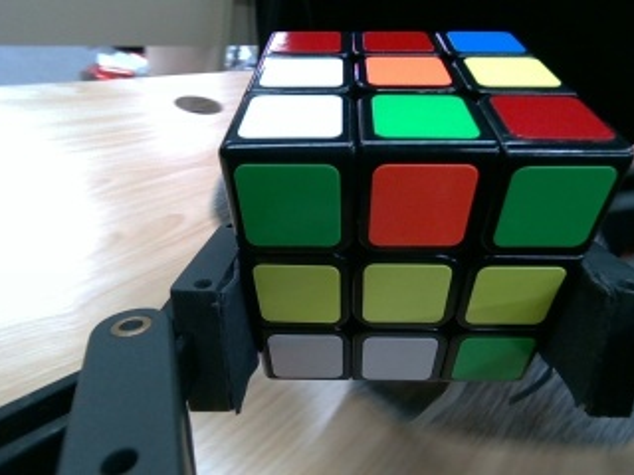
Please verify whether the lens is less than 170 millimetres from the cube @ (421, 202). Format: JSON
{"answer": true}

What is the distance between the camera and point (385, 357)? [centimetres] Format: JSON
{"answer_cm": 9.4}

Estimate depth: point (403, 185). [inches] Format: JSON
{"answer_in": 2.7}

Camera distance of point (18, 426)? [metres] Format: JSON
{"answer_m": 0.065}

